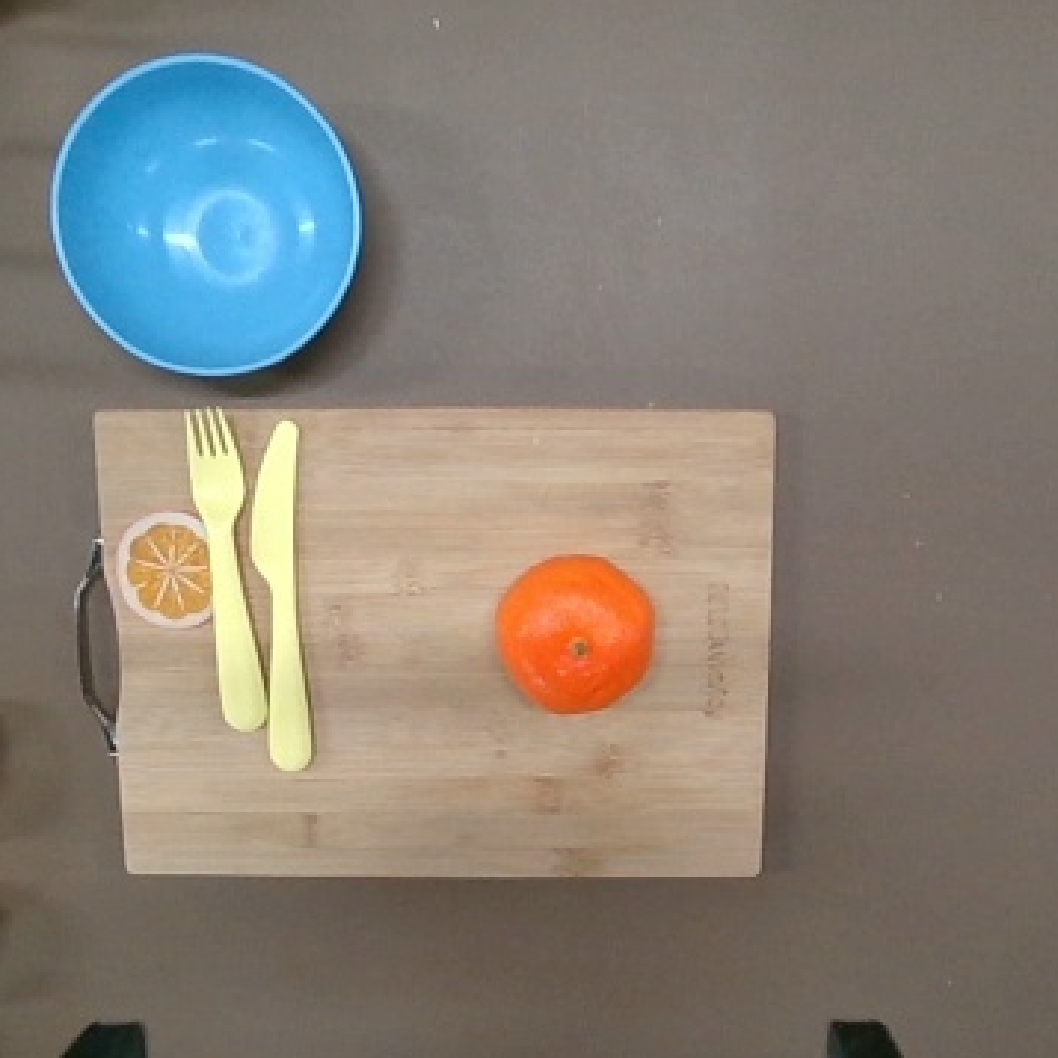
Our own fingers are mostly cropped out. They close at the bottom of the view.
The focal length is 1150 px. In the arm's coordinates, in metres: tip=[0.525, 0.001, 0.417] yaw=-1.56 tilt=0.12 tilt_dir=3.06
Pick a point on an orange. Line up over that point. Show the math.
Orange: at (570, 617)
Going straight down, the gripper lands at: (550, 583)
Error right in the picture ~ 0.009 m
Error up in the picture ~ -0.013 m
Picture right, in the arm's axes = (cos(yaw), sin(yaw)) = (cos(-1.56), sin(-1.56)) = (0.011, -1.000)
Picture up, in the arm's axes = (-sin(yaw), cos(yaw)) = (1.000, 0.011)
Move = error right * picture right + error up * picture up = 0.009 * (0.011, -1.000) + (-0.013) * (1.000, 0.011) = (-0.013, -0.009) m
Target = tip + move = (0.525, 0.001) + (-0.013, -0.009) = (0.512, -0.008) m
Length of the move = sqrt((-0.013)**2 + (-0.009)**2) = 0.016 m
Lined up before moving (within 0.02 m)? 0.016 < 0.02, so yes
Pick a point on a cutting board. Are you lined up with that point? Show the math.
Cutting board: at (440, 777)
Going straight down, the gripper lands at: (550, 583)
Error right in the picture ~ -0.058 m
Error up in the picture ~ -0.107 m
Picture right, in the arm's axes = (cos(yaw), sin(yaw)) = (cos(-1.56), sin(-1.56)) = (0.011, -1.000)
Picture up, in the arm's axes = (-sin(yaw), cos(yaw)) = (1.000, 0.011)
Move = error right * picture right + error up * picture up = -0.058 * (0.011, -1.000) + (-0.107) * (1.000, 0.011) = (-0.108, 0.057) m
Target = tip + move = (0.525, 0.001) + (-0.108, 0.057) = (0.417, 0.058) m
Length of the move = sqrt((-0.108)**2 + 0.057**2) = 0.122 m
Lined up (within 0.02 m)? 0.122 >= 0.02, so no
